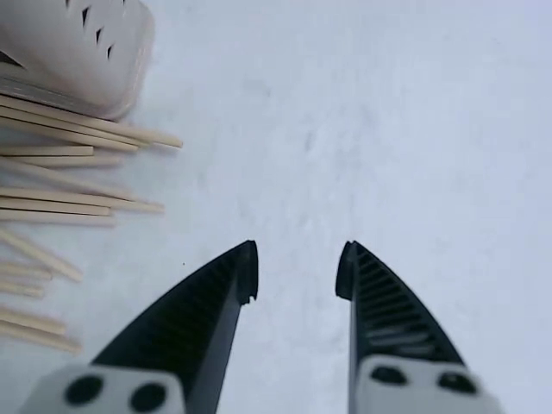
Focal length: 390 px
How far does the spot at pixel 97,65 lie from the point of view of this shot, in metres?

Roughly 0.172 m.

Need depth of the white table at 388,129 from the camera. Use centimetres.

It's about 24.4 cm away.

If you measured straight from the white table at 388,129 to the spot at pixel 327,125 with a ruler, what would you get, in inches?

~1.5 in

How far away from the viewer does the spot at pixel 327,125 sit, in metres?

Depth: 0.240 m.

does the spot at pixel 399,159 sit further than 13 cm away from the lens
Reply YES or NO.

YES

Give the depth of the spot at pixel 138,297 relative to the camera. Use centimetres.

Maybe 23.1 cm.

